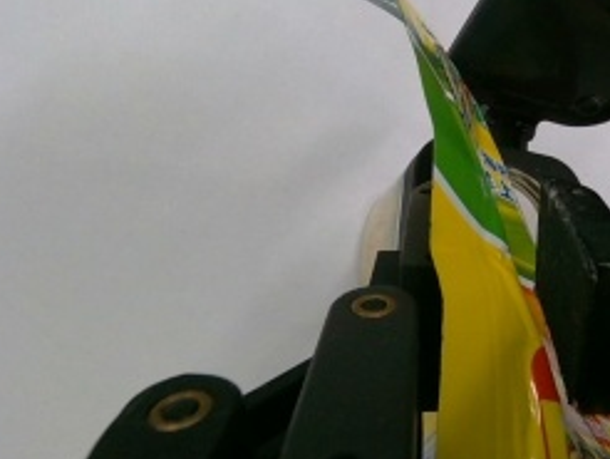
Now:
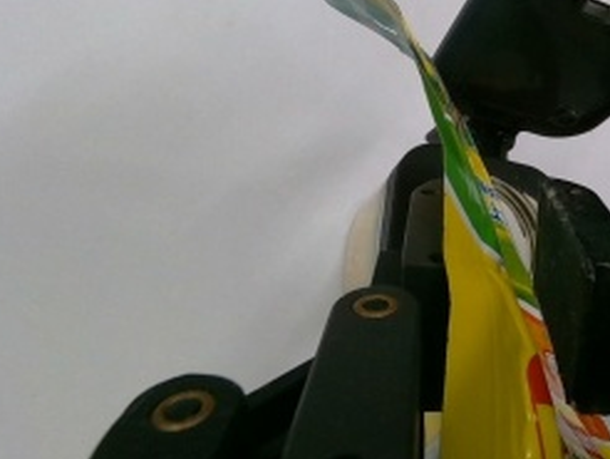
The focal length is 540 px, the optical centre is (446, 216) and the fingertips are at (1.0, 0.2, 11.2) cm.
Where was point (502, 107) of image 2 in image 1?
[522, 96]
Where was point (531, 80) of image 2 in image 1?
[551, 67]
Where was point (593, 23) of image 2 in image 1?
out of view
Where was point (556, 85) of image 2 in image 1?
[575, 73]
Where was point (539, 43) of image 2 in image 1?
[564, 27]
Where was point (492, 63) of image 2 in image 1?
[513, 49]
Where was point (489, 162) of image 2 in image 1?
[508, 153]
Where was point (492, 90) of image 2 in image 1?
[512, 78]
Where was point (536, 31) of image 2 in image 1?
[562, 14]
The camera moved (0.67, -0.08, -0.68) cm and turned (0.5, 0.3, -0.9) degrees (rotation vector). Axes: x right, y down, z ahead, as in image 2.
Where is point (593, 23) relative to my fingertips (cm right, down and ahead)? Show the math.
Same point in image 1: out of view, so can't triangulate
Depth by eye ≈ 16.3 cm
Right of the camera = (x - centre x) · depth / focal length = (593 - 446) · 16.3 / 540 = 4.4 cm
Down from the camera = (y - centre y) · depth / focal length = (23 - 216) · 16.3 / 540 = -5.8 cm
From the fingertips = (right, down, depth) - fingertips = (4.4, -5.8, 16.3) - (1.0, 0.2, 11.2) = (3.4, -6.0, 5.1) cm
Between the fingers? no
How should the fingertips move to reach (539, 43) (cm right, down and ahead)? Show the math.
Same point in image 1: (564, 27)
Lens distortion: small
Without the rotation = (564, 27) rotated by (-0.5, -0.3, 0.9) degrees = (564, 34)
Shift in x = 564 - 539 = 25 px
Pixels from centre = 564 - 446 = 118 px
Depth = (focal length · move right - pixels from centre · move ahead) / shift = (540 · 0.67 - 118 · (-0.68)) / 25 = (361.8 - (-80.24)) / 25 = 442.04 / 25 = 17.7 cm
Right of the camera = (x - centre x) · depth / focal length = (539 - 446) · 17.7 / 540 = 3.0 cm
Down from the camera = (y - centre y) · depth / focal length = (43 - 216) · 17.7 / 540 = -5.7 cm
From the fingertips = (right, down, depth) - fingertips = (3.0, -5.7, 17.7) - (1.0, 0.2, 11.2) = (2.0, -5.9, 6.5) cm
Between the fingers? no
